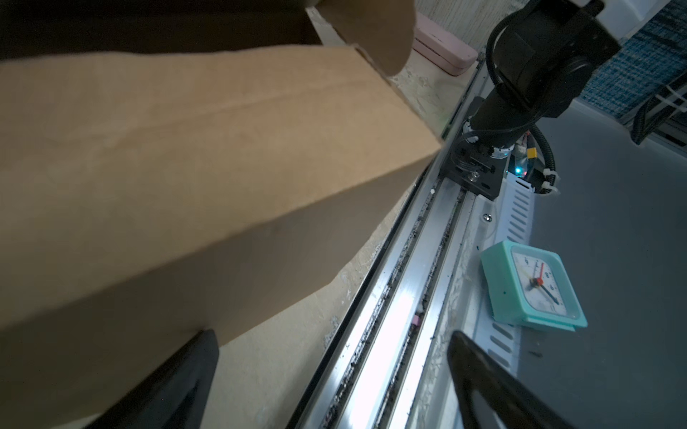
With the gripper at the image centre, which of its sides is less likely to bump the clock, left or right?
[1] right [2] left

2

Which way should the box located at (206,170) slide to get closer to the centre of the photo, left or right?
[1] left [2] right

2

